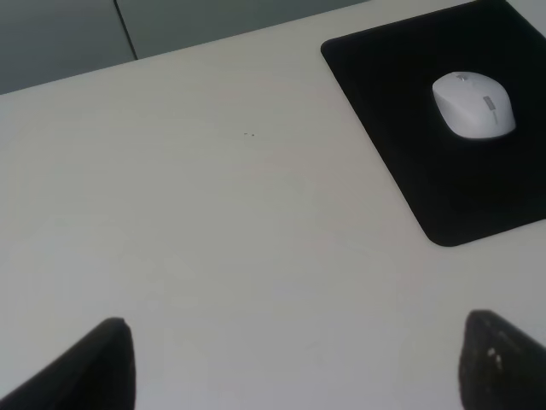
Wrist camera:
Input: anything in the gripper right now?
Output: No, the gripper is open and isn't holding or touching anything.
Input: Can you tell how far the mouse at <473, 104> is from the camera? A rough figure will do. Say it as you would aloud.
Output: Nineteen inches
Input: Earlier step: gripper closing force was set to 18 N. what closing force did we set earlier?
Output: 18 N
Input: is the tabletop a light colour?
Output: Yes, the tabletop is a pale off-white.
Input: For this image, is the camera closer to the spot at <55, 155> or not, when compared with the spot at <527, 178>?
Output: Nope
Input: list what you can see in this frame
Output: A white computer mouse on a black mouse pad, a pale tabletop, a grey surface past the table edge, and two dark gripper fingers.
